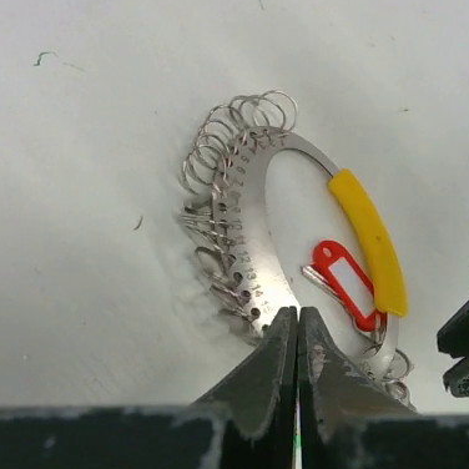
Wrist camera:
1. What about the red tag @ (332, 261), within 4 cm of the jaw tips?
A. Yes
B. No
B.
